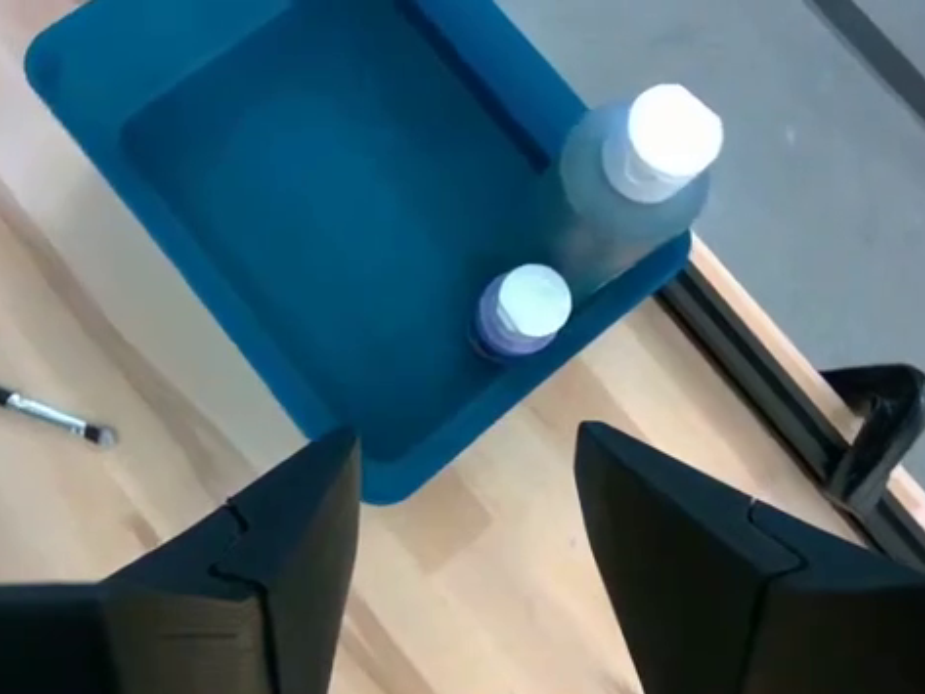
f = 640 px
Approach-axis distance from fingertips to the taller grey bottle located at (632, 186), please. About 0.096 meters, forward only.
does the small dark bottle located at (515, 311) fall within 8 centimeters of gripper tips No.
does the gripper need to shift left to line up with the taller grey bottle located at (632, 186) No.
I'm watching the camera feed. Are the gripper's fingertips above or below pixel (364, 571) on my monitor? In the frame, the gripper's fingertips are above pixel (364, 571).
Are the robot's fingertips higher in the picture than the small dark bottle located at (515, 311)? No.
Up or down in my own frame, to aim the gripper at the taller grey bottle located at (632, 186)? The gripper should go up.
